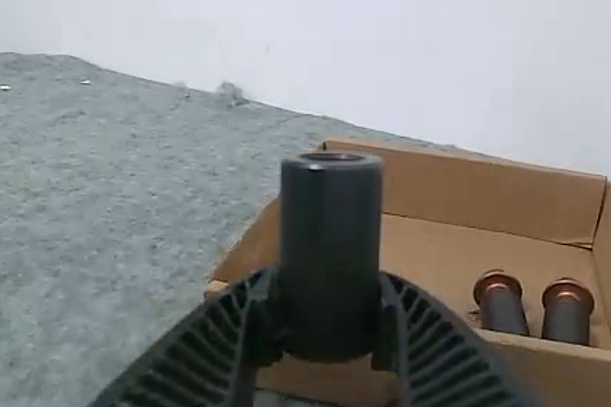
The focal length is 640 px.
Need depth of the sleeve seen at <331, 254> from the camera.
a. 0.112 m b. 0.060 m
a. 0.112 m
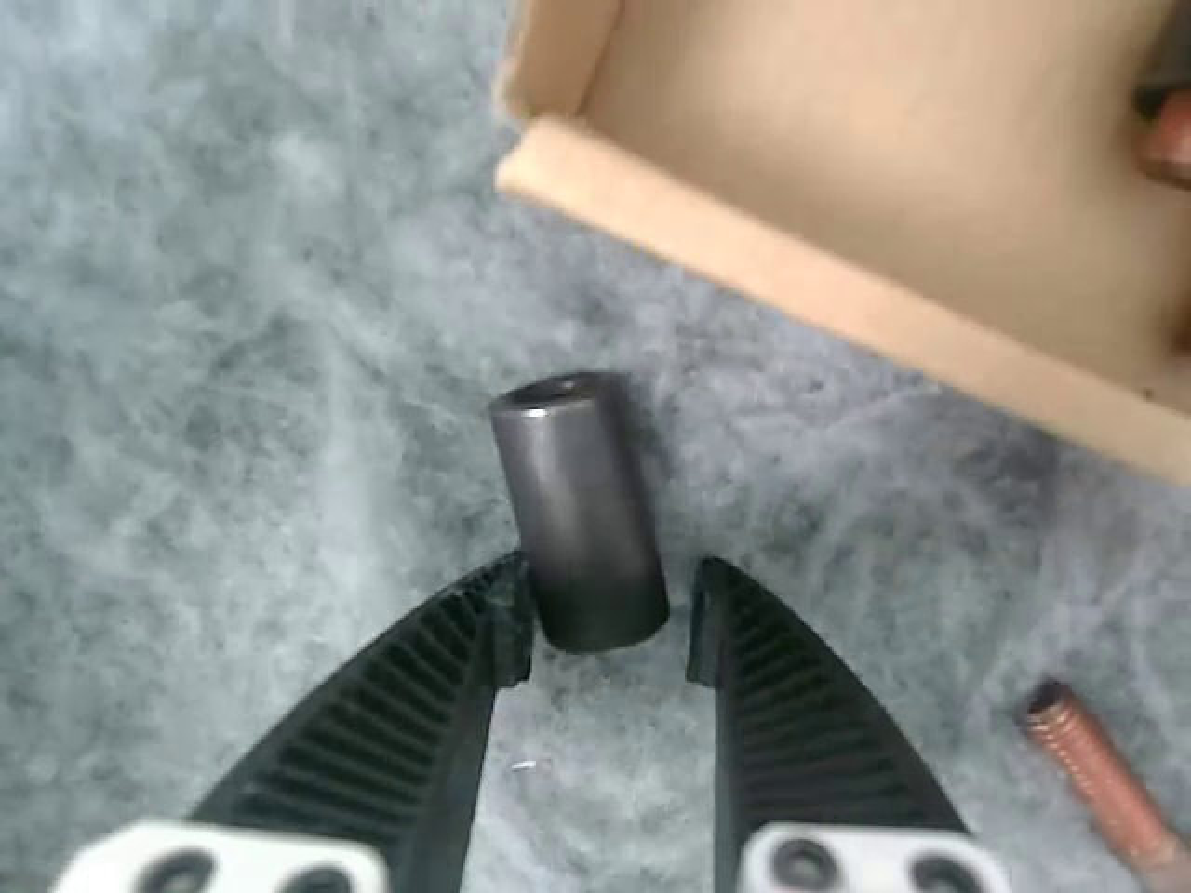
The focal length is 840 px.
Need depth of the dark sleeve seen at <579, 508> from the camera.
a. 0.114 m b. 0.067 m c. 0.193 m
a. 0.114 m
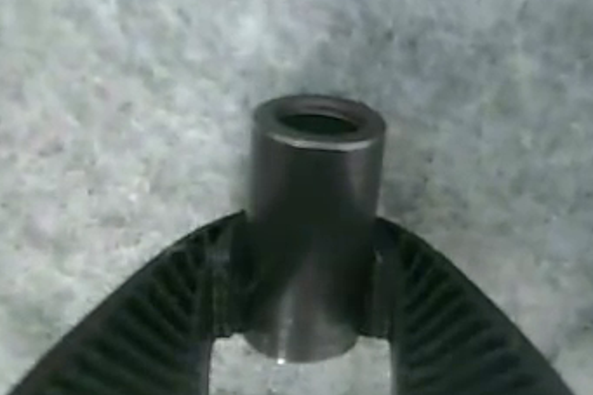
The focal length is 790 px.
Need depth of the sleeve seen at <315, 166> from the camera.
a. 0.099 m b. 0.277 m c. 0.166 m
a. 0.099 m
